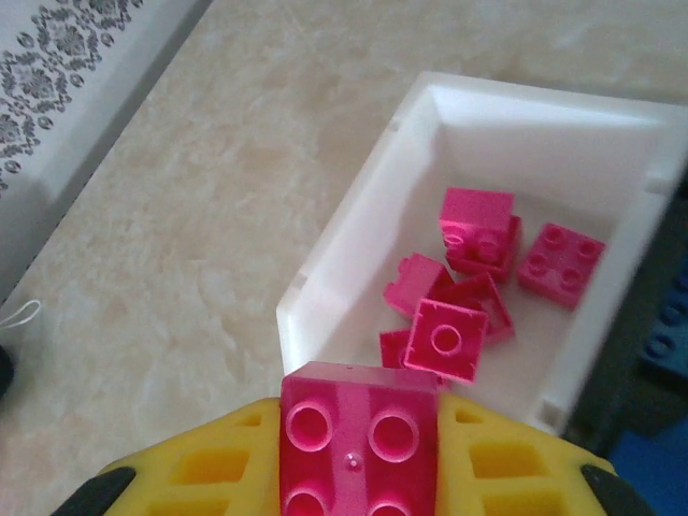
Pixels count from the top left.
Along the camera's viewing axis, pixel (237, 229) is 33.7 centimeters out.
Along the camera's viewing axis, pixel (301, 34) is 40.0 centimeters out.
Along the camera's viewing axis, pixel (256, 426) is 7.7 centimeters out.
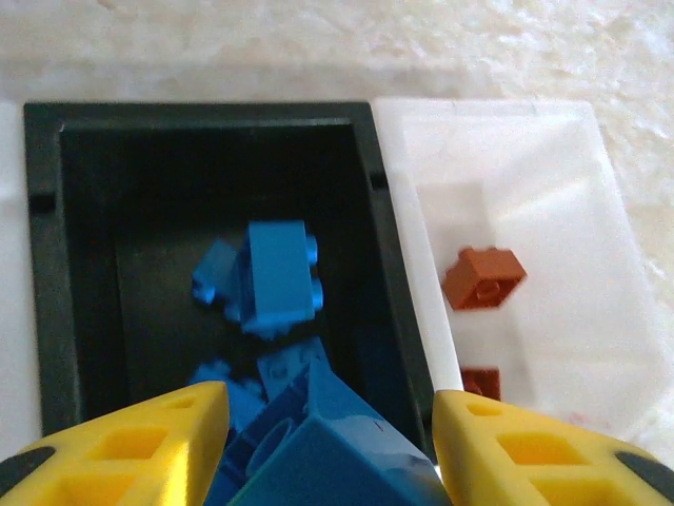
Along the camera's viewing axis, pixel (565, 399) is 22.8 centimeters out.
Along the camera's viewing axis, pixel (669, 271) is 30.7 centimeters out.
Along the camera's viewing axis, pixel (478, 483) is 6.9 centimeters out.
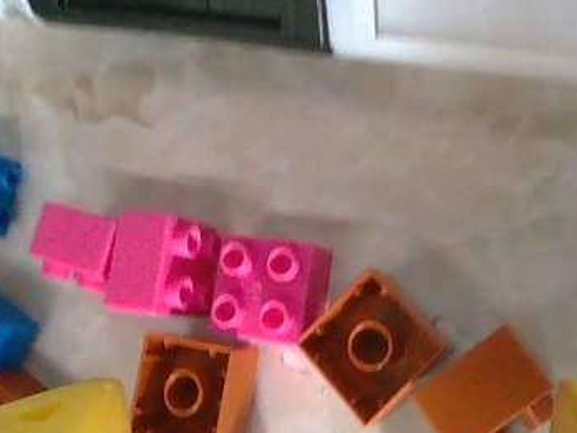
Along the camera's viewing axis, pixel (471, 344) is 19.7 centimeters out.
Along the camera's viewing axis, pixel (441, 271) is 20.4 centimeters out.
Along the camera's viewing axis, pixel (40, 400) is 8.7 centimeters out.
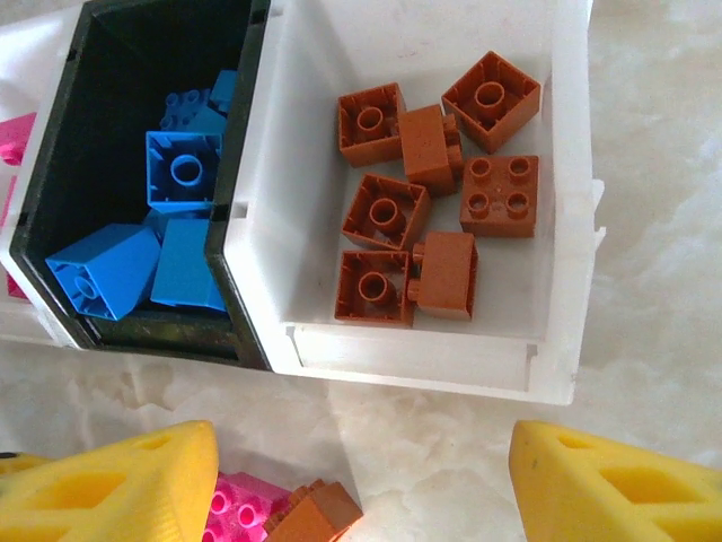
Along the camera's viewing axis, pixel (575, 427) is 17.9 centimeters out.
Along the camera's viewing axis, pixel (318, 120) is 20.8 centimeters out.
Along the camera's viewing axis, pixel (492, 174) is 19.3 centimeters out.
